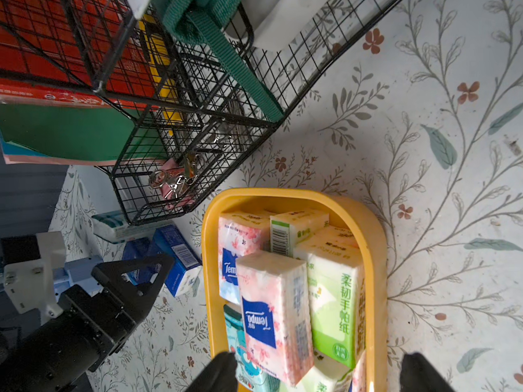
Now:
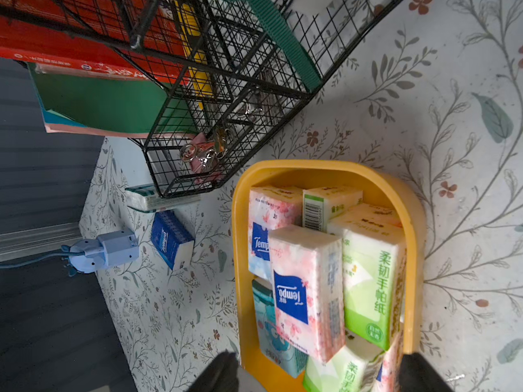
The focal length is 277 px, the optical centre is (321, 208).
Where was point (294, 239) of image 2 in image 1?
[260, 265]
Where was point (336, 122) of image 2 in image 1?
[302, 149]
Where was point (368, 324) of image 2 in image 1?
[334, 344]
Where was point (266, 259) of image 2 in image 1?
[236, 284]
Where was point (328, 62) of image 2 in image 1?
[292, 93]
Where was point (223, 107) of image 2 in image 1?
[193, 134]
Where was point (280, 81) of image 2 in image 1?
[247, 111]
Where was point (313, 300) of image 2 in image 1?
[280, 324]
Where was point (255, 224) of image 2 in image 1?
[225, 250]
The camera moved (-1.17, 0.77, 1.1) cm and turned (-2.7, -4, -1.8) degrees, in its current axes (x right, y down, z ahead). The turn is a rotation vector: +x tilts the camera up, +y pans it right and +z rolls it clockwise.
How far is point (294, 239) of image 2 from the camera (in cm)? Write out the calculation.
Match in image 1: (260, 265)
Lens distortion: small
With the camera's turn undone = (260, 265) rotated by (2.7, 4, 1.8) degrees = (279, 249)
Parallax in x = 279 - 294 = -15 px
Pixels from centre = 279 - 321 = -42 px
Depth = (focal length × move right - pixels from centre × move ahead) / parallax = (277 × (-1.17) - (-42) × 1.1) / (-15) = (-324.09 - (-46.2)) / (-15) = -277.89 / (-15) = 18.5 cm
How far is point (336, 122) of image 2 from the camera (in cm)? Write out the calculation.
Match in image 1: (302, 149)
Lens distortion: small, but non-square pixels can throw off triangulation
Depth ≈ 25.5 cm
